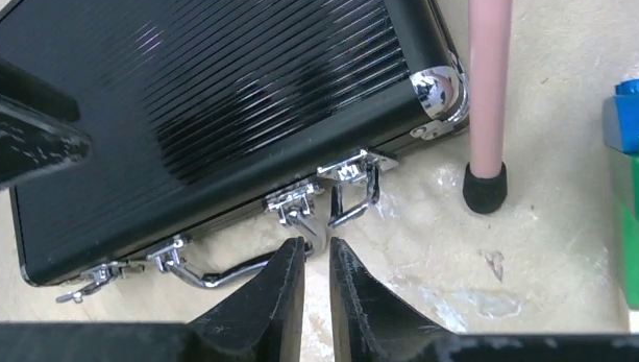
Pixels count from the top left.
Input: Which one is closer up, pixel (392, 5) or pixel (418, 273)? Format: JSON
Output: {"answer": "pixel (392, 5)"}
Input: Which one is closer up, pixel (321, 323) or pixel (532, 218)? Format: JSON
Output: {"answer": "pixel (532, 218)"}
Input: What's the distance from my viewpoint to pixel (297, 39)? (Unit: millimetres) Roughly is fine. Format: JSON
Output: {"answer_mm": 203}
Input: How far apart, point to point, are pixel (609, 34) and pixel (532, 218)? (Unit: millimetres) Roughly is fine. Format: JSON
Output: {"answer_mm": 89}
